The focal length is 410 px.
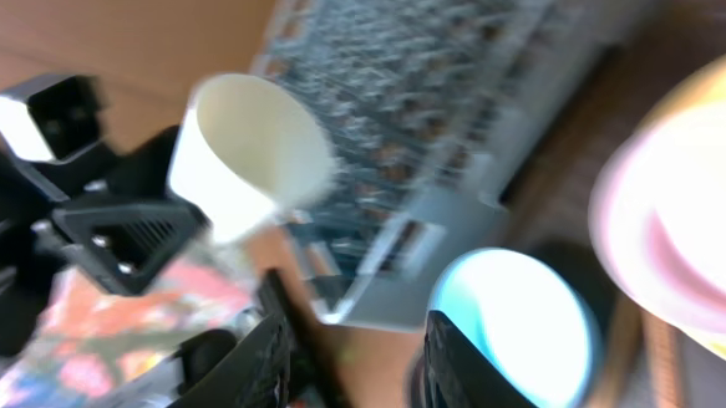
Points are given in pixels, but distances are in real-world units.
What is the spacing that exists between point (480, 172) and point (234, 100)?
0.20m

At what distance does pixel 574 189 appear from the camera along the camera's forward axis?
314 millimetres

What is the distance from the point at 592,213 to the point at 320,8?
52.4 centimetres

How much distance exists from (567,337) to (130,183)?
0.32 metres

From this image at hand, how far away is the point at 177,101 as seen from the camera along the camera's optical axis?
2.656ft

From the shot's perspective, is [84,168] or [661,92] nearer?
[84,168]

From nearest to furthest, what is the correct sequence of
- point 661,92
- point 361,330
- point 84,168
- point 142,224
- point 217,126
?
point 217,126, point 142,224, point 84,168, point 661,92, point 361,330

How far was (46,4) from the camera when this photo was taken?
2.169ft

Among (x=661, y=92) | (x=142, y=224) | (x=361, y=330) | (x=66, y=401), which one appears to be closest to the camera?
(x=142, y=224)

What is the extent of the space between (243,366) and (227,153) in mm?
130

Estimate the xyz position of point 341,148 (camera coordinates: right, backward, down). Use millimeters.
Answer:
(-30, -566, -78)

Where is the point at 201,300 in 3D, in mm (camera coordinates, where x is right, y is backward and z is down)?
(-389, -960, 232)

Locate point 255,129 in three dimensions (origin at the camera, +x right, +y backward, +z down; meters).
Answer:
(-0.052, -0.194, -0.036)

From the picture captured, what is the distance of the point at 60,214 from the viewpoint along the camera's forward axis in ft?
0.68

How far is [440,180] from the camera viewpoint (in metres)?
0.31

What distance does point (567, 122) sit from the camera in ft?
1.07

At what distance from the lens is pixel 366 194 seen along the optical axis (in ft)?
1.65

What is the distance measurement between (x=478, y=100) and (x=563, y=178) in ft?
0.32

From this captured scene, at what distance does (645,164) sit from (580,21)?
0.367 feet

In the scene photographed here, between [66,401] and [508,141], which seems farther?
[66,401]

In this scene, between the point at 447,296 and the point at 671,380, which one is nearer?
the point at 671,380

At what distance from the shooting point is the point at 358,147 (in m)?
0.54

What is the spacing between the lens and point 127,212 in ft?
0.68
